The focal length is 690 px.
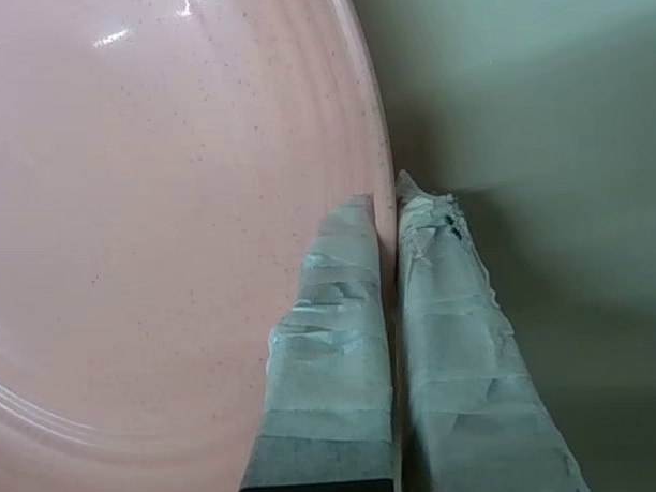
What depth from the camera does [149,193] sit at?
165mm

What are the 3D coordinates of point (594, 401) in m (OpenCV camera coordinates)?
(0.056, 0.033, 0.143)

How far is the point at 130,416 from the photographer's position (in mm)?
198

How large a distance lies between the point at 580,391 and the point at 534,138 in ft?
0.183

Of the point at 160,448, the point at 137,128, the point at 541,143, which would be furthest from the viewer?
the point at 160,448

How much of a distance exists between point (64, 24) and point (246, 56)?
0.045m

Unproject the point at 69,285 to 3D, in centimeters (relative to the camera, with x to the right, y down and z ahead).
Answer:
(-7.1, 1.1, 18.8)

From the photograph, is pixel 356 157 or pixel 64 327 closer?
pixel 356 157

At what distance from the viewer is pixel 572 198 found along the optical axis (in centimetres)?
12.6

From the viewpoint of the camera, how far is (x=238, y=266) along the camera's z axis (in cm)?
16.5

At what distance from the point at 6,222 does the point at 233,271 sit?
0.069 m

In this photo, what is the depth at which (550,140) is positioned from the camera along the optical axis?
0.398ft

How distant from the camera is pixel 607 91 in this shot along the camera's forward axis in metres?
0.115

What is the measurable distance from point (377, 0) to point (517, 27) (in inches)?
0.98

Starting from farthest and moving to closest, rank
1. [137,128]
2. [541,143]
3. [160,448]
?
[160,448] → [137,128] → [541,143]

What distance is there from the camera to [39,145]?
0.172m

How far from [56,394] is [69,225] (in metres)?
0.059

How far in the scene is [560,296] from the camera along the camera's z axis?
0.136m

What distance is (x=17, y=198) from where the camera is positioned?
7.15 inches

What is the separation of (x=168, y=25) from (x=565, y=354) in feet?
0.351

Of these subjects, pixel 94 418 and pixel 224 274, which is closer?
pixel 224 274

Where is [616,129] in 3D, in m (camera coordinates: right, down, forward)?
(0.049, -0.020, 0.116)
